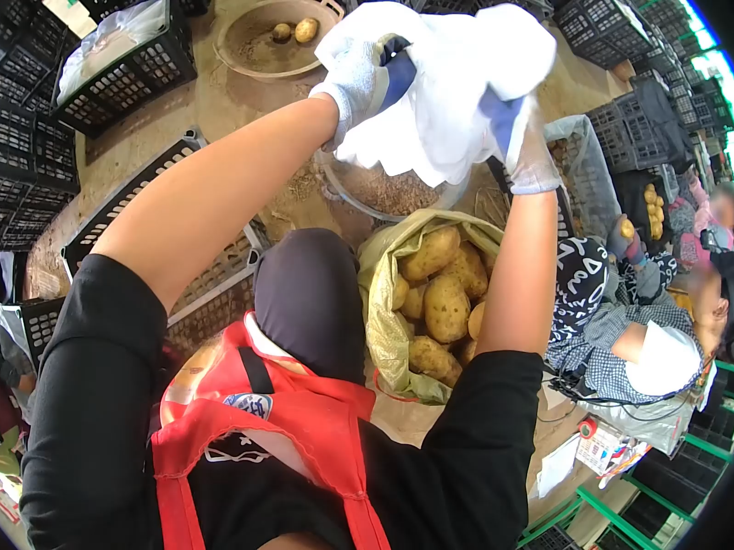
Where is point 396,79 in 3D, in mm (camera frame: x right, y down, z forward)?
(30, -180, 215)

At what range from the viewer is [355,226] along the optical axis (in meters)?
0.799

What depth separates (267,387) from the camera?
0.362m

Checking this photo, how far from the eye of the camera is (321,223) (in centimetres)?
78.1

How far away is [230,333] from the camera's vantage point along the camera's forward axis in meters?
0.496

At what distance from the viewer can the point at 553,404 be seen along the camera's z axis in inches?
40.52

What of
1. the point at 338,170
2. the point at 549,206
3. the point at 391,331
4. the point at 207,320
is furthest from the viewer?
the point at 207,320

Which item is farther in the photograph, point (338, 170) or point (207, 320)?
point (207, 320)

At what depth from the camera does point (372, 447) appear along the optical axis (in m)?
0.240

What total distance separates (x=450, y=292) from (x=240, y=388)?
34.1cm

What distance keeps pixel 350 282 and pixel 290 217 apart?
1.435ft

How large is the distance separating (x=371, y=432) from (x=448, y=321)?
7.98 inches

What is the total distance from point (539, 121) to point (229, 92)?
34.26 inches

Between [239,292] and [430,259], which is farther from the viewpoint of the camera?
[239,292]

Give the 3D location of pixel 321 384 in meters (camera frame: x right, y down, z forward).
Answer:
(-0.066, 0.167, 0.402)

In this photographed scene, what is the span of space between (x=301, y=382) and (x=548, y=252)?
376 millimetres

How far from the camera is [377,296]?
14.45 inches

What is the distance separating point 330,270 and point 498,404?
0.255 meters

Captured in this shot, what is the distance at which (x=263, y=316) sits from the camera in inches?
16.37

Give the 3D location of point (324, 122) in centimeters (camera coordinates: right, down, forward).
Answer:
(-3.4, -12.6, 20.7)

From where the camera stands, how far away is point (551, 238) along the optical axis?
26.7 centimetres

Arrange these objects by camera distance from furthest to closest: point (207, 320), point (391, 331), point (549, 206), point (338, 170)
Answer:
point (207, 320)
point (338, 170)
point (391, 331)
point (549, 206)

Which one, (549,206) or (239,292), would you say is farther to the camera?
(239,292)
